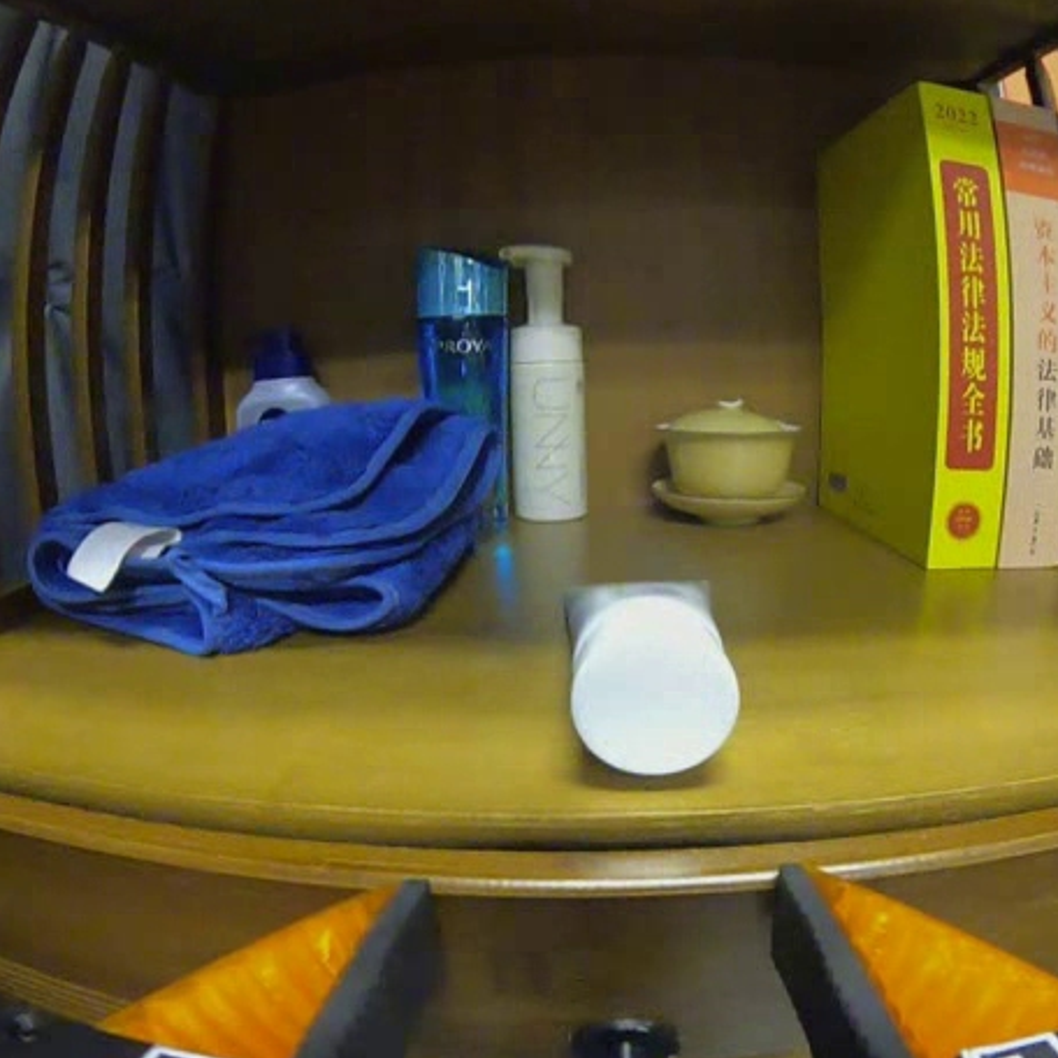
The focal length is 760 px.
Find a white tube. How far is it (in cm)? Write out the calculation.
Pixel: (653, 674)
Opposite edges: (568, 682), (738, 678)
Size in the image = sqrt((738 - 568)**2 + (682 - 678)**2) = 170 px
Physical size ~ 4.0 cm
Depth = focal length * physical size / size in the image = 760 * 4.0 / 170 = 17.9 cm
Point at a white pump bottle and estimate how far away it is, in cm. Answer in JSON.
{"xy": [546, 390], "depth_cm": 45.4}
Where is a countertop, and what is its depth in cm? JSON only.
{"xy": [961, 701], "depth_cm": 21.5}
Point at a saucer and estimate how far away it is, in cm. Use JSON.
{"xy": [727, 513], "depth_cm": 44.3}
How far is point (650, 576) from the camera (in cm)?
34.5
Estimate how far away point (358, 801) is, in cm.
17.4
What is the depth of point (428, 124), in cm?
43.2
